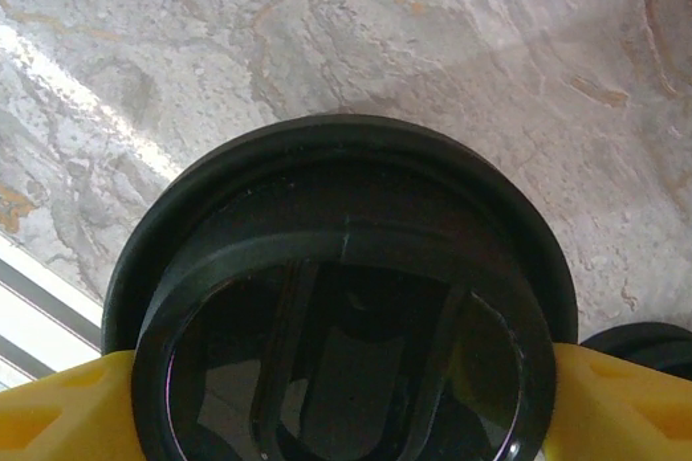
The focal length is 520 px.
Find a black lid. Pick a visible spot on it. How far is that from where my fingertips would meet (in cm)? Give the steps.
Where the fingertips would meet: pixel (345, 376), depth ≈ 9.3 cm
Black lid: pixel (342, 331), depth ≈ 8.0 cm
Ahead = object depth - fingertip depth = 8.0 - 9.3 = -1.3 cm
Right of the fingertips ≈ -0.1 cm
Down from the fingertips ≈ -1.2 cm
Total distance = √(ahead² + right² + down²) = √((-1.3)² + (-0.1)² + (-1.2)²) = 1.8 cm
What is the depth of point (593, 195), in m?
0.208
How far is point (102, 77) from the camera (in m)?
0.188
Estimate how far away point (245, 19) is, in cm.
18.4
